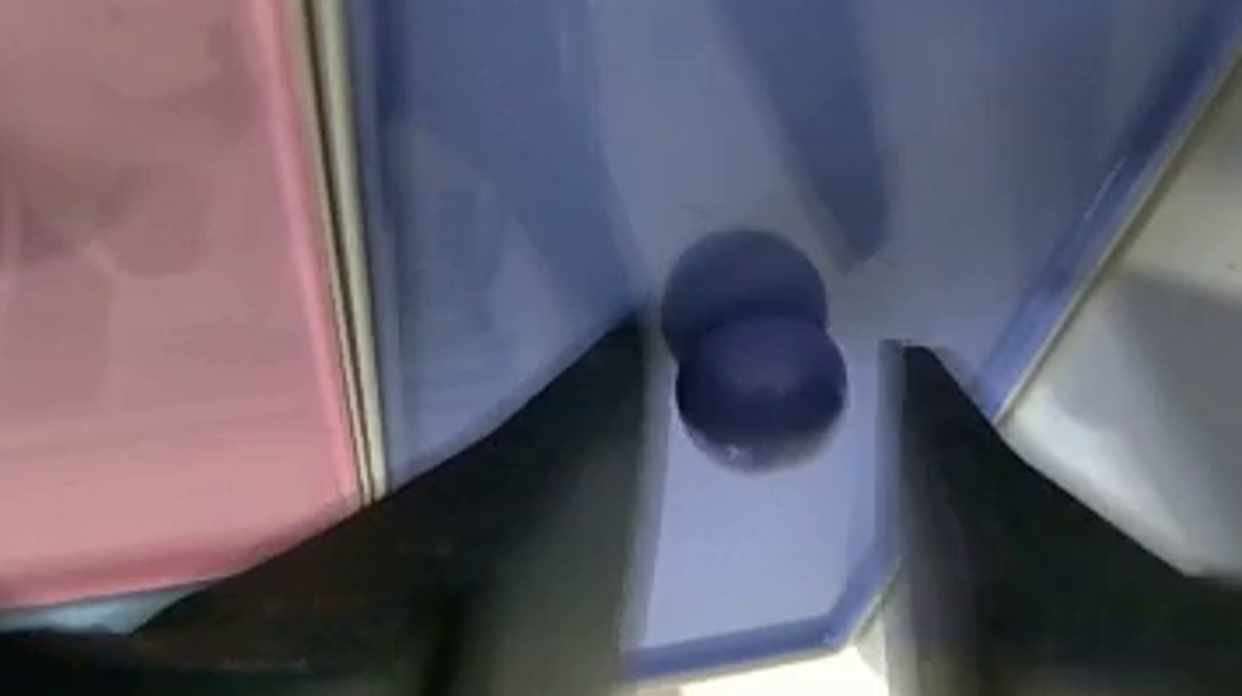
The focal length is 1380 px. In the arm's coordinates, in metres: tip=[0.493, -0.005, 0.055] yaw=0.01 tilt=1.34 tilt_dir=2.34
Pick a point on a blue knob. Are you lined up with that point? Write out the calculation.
Blue knob: pixel (750, 368)
Going straight down, the gripper lands at: (762, 365)
Offset right in the image ~ 0.009 m
Offset up in the image ~ 0.002 m
Image right, in the arm's axes = (cos(yaw), sin(yaw)) = (cos(0.01), sin(0.01)) = (1.000, 0.010)
Image up, in the arm's axes = (-sin(yaw), cos(yaw)) = (-0.010, 1.000)
Move = offset right * image right + offset up * image up = 0.009 * (1.000, 0.010) + 0.002 * (-0.010, 1.000) = (0.009, 0.002) m
Target = tip + move = (0.493, -0.005) + (0.009, 0.002) = (0.502, -0.003) m
Distance to move = sqrt(0.009**2 + 0.002**2) = 0.009 m
Lined up (within 0.02 m)? 0.009 < 0.02, so yes
